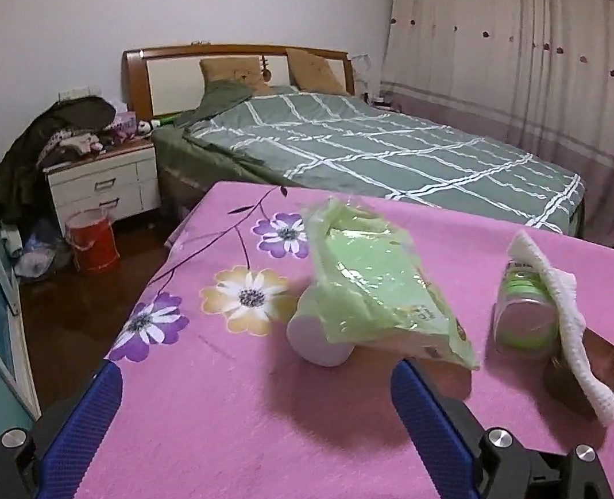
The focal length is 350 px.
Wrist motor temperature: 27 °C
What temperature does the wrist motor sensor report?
The wrist motor sensor reports 27 °C.
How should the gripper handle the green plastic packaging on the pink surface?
Pinch it gently; avoid tearing it.
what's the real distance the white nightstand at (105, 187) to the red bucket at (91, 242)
0.32 m
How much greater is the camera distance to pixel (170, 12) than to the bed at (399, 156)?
0.33 m
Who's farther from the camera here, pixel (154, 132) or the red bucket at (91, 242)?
Pixel (154, 132)
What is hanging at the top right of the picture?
It is a light-colored curtain with small dark red decorations.
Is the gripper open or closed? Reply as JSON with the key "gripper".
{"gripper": "open"}
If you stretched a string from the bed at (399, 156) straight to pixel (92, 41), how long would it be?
1.78 m
